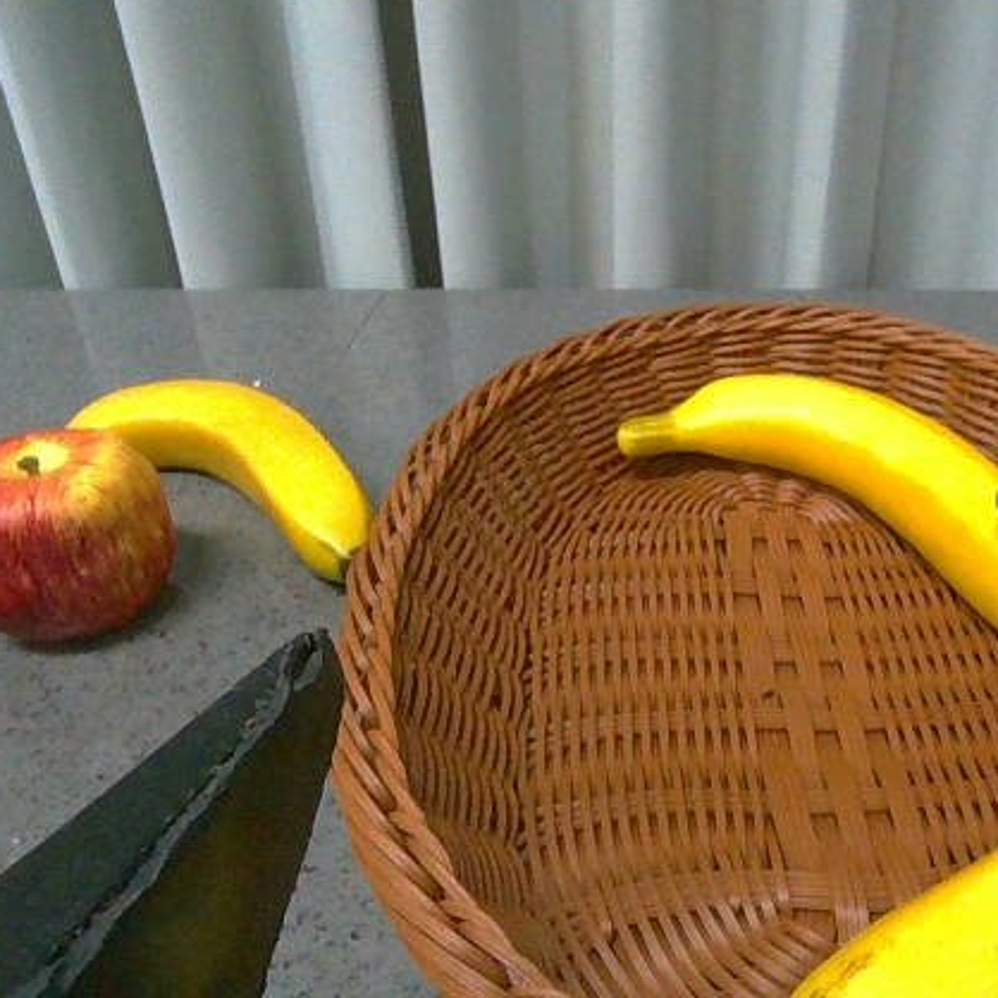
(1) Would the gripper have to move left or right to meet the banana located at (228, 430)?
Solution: Left.
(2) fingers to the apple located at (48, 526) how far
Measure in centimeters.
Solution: 28.2cm.
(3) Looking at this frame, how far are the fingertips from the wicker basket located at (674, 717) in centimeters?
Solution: 19.3cm.
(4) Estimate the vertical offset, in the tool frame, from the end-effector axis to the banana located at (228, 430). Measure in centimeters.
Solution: 12.6cm down.
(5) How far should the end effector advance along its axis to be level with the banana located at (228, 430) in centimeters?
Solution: 26.7cm.
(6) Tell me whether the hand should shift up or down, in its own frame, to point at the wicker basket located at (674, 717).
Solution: Down.
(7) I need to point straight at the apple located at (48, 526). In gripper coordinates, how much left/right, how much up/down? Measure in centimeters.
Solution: 19.4cm left, 10.9cm down.
